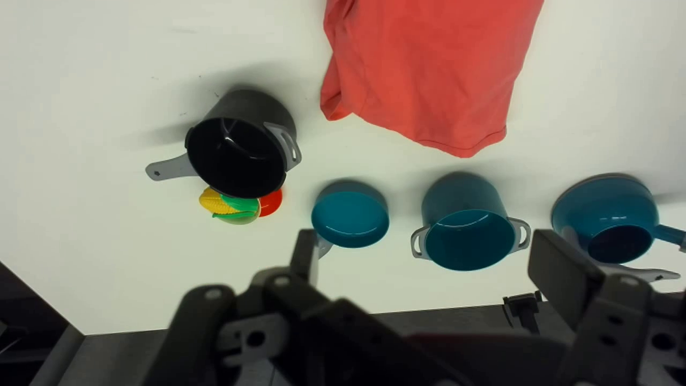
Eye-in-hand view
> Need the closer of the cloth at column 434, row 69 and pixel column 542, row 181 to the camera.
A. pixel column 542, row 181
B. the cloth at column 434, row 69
B.
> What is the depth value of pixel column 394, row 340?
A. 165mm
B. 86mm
B.
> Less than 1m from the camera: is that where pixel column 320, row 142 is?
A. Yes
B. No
A.
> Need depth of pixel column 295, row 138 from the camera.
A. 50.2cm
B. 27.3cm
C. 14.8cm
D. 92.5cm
A.
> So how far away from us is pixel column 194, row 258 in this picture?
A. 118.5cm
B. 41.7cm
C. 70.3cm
C.
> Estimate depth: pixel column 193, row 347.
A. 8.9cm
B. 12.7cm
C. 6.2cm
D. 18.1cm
A.
